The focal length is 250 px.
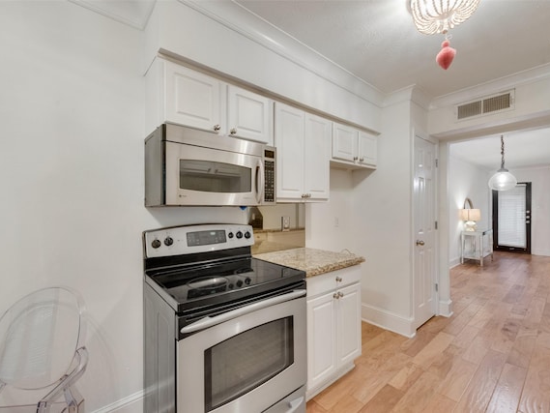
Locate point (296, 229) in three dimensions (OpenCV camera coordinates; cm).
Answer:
(20, 22, 237)

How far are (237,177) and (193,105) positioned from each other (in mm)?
476

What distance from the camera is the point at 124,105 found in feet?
4.91

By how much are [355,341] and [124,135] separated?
7.23 feet

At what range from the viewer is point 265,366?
52.8 inches

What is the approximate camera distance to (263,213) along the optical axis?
2.11 meters

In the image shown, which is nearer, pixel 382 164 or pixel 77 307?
pixel 77 307

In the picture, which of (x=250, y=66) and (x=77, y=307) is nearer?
(x=77, y=307)

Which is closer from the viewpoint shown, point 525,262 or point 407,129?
point 407,129

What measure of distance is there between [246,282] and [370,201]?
2.08 meters

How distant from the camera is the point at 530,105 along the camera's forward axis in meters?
2.30

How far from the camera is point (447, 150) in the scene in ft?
10.4

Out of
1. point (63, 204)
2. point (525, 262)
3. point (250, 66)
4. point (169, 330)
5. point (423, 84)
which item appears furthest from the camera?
point (525, 262)

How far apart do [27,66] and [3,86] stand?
15cm

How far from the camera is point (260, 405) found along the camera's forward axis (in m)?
1.29

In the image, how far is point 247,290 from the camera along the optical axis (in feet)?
4.05

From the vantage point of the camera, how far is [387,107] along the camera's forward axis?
2.77m

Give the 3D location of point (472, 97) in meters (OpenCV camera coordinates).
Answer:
(2.01, -1.12, 2.62)

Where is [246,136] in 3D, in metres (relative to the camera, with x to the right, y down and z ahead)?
(-0.19, -0.46, 1.65)

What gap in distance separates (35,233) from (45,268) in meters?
0.19

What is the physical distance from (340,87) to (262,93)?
888mm

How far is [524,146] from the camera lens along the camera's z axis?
4.70m

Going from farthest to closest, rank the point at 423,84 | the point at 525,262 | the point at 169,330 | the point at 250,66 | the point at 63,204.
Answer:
the point at 525,262 → the point at 423,84 → the point at 250,66 → the point at 63,204 → the point at 169,330
